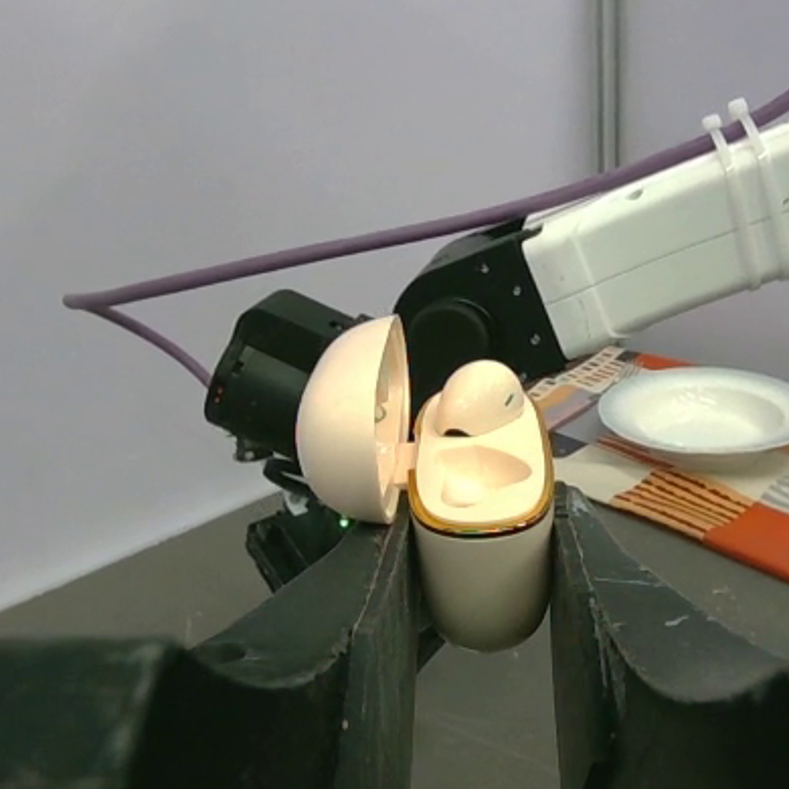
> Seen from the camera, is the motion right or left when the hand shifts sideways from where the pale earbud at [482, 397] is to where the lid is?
left
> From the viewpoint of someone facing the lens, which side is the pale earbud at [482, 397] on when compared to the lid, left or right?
left
